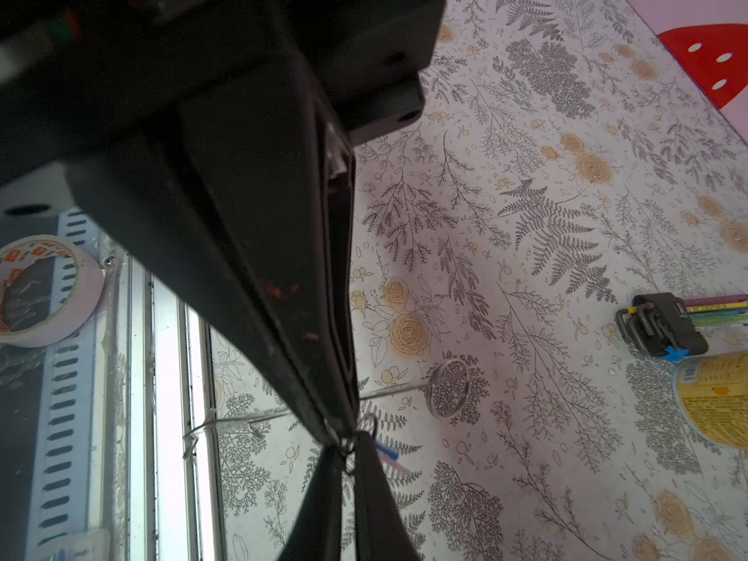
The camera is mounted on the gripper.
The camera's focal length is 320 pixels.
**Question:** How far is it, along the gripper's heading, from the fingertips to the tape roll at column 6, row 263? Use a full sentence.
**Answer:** In the gripper's forward direction, the gap from the tips to the tape roll measures 19.6 cm.

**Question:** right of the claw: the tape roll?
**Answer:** no

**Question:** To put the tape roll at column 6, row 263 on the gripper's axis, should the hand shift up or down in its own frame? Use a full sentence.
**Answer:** For pointing at the tape roll at column 6, row 263, the required vertical shift in gripper coordinates is down.

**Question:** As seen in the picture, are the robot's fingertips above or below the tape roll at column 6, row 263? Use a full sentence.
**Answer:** The robot's fingertips appear below the tape roll at column 6, row 263 in the picture.

